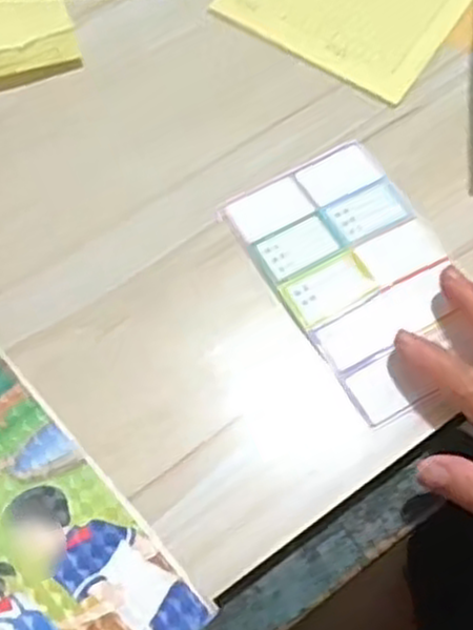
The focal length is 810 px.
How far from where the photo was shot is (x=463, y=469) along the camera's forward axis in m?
0.358

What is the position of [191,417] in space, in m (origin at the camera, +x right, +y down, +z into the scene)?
(-0.021, 0.049, 0.388)

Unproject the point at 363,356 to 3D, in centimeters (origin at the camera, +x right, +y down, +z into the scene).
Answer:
(6.3, 2.0, 39.8)

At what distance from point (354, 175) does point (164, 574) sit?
0.790 feet

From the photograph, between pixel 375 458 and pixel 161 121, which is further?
pixel 161 121

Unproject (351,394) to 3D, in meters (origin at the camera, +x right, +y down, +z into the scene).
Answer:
(0.056, 0.039, 0.392)

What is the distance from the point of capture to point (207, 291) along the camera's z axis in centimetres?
42.5

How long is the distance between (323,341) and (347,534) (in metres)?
0.096

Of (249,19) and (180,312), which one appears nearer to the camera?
(180,312)

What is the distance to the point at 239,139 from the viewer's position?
484 mm

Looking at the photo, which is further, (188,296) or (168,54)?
(168,54)

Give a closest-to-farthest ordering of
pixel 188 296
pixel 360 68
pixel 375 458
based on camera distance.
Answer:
pixel 375 458 < pixel 188 296 < pixel 360 68

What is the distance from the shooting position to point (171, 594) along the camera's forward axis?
1.044 ft

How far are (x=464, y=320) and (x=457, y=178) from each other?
0.337 ft

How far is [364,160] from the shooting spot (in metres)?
0.456

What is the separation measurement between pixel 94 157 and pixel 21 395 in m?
0.181

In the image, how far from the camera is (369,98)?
1.571ft

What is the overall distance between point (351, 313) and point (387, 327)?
0.063ft

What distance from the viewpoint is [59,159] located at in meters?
0.483

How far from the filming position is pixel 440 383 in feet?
1.223

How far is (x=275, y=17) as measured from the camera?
19.84 inches

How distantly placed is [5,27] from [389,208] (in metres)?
0.247

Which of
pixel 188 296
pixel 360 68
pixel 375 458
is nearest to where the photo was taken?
pixel 375 458
